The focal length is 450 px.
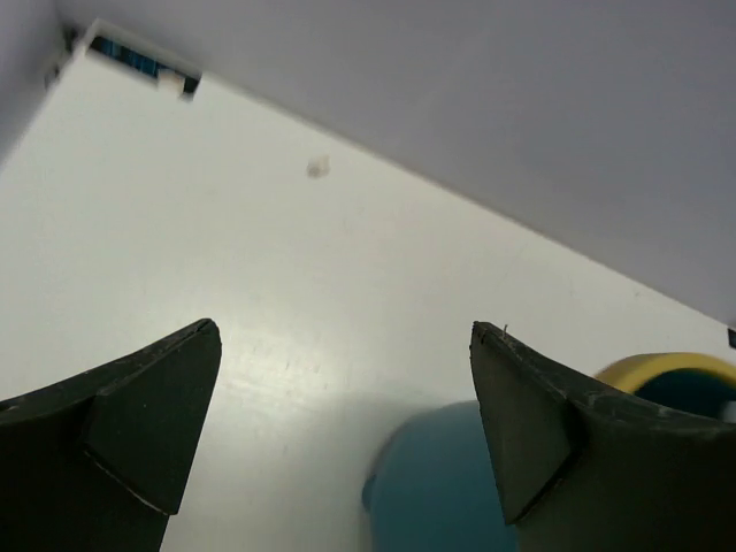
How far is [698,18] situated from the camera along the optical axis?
1.088ft

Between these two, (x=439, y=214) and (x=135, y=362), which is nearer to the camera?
(x=135, y=362)

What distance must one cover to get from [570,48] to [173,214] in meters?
0.389

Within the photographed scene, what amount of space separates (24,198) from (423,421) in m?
0.424

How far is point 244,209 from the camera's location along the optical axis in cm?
47.2

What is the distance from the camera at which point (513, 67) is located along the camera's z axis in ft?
1.319

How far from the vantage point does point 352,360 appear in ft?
1.545

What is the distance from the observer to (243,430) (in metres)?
0.414

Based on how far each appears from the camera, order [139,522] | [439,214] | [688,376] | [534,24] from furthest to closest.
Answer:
[439,214] → [534,24] → [688,376] → [139,522]

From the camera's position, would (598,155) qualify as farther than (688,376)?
Yes

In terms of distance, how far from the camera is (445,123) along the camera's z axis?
484mm

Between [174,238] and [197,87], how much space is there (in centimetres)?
17.7

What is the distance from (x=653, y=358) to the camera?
0.245 meters

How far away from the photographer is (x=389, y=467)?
1.381 feet

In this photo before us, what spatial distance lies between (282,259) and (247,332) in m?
0.085

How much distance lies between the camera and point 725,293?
65.4 centimetres

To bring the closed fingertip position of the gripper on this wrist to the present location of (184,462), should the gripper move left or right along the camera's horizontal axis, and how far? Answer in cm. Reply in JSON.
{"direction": "left", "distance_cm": 4.2}

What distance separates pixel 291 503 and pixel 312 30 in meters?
0.437

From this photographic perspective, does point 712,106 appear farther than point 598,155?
No

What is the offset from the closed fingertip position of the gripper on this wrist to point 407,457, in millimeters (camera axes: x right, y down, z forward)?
(49, 141, 253)

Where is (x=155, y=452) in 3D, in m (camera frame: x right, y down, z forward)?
(-0.047, 0.040, 0.104)

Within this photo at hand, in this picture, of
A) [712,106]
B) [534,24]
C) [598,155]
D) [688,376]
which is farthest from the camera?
[598,155]

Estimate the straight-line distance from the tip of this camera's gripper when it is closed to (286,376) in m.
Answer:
0.309

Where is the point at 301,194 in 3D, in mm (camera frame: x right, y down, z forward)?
(-64, -95, 501)

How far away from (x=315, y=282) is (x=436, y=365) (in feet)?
0.538

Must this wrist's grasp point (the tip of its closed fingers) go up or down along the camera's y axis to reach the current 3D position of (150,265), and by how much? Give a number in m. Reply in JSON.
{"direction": "up", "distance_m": 0.031}

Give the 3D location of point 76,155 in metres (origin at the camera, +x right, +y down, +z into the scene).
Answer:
(-0.268, -0.118, 0.424)
